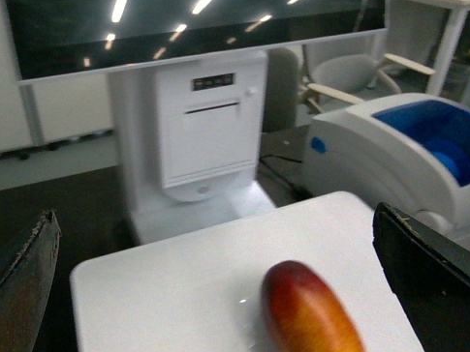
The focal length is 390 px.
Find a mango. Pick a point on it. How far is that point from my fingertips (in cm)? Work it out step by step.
Where the fingertips would meet: pixel (211, 217), depth ≈ 10.0 cm
Mango: pixel (310, 309), depth ≈ 30.2 cm
Ahead = object depth - fingertip depth = 30.2 - 10.0 = 20.2 cm
Right of the fingertips ≈ 9.5 cm
Down from the fingertips ≈ 11.8 cm
Distance = sqrt(ahead^2 + right^2 + down^2) = sqrt(20.2^2 + 9.5^2 + 11.8^2) = 25.2 cm
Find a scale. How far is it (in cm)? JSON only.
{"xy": [210, 129], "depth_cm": 44.7}
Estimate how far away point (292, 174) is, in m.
0.661
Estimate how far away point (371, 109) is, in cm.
53.6
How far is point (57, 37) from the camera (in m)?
0.321
